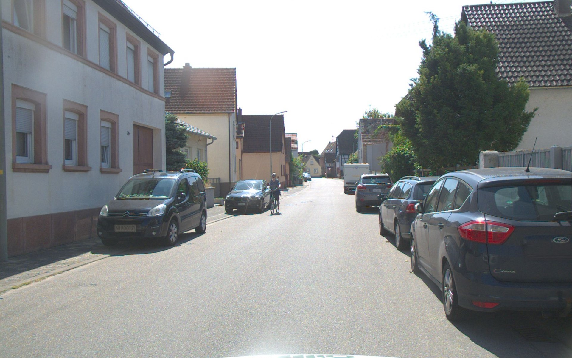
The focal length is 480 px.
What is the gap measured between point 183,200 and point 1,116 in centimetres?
458

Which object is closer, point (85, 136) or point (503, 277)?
point (503, 277)

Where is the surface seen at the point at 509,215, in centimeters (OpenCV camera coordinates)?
(212, 36, 466)

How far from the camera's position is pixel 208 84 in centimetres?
4140

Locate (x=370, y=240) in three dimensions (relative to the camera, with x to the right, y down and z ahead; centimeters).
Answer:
(196, 149, 1177)

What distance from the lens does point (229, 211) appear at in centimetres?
2319

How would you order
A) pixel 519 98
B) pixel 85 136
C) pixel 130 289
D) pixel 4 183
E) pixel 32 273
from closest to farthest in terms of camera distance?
pixel 130 289 → pixel 32 273 → pixel 4 183 → pixel 85 136 → pixel 519 98

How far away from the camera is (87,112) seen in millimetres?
13206

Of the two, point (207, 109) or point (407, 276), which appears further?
point (207, 109)

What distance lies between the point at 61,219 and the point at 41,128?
2.11 m

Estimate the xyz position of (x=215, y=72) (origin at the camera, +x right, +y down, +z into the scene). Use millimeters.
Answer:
(-6603, -8656, 42469)

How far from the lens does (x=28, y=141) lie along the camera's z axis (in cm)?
1106

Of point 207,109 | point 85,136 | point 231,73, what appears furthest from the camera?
point 231,73

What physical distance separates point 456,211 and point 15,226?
898 centimetres

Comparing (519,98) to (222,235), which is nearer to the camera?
(222,235)

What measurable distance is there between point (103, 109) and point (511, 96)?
13675mm

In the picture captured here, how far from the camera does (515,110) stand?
56.1 ft

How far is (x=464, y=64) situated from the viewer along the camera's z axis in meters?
17.6

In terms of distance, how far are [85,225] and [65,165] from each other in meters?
1.67

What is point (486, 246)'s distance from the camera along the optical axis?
15.3ft

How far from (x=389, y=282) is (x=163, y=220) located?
6.12m

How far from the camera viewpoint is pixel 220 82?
41.7 meters

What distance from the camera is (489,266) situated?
15.2 ft
